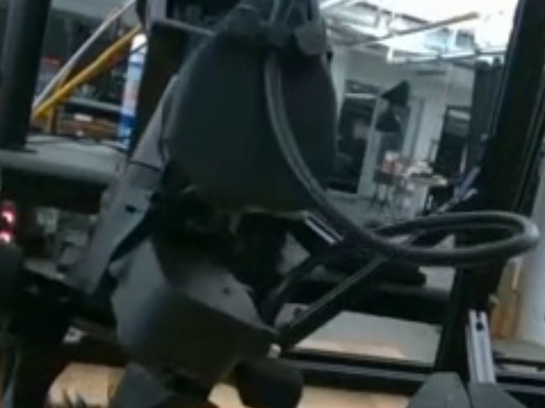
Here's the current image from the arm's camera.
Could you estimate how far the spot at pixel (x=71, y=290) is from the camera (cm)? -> 33.5 cm
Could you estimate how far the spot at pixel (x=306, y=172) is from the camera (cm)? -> 27.7 cm
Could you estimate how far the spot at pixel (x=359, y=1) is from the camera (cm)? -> 477.5 cm
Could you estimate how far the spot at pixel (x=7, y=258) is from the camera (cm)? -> 32.5 cm
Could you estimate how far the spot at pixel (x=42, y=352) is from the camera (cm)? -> 33.8 cm
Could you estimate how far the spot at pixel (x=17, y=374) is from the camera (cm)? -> 33.9 cm
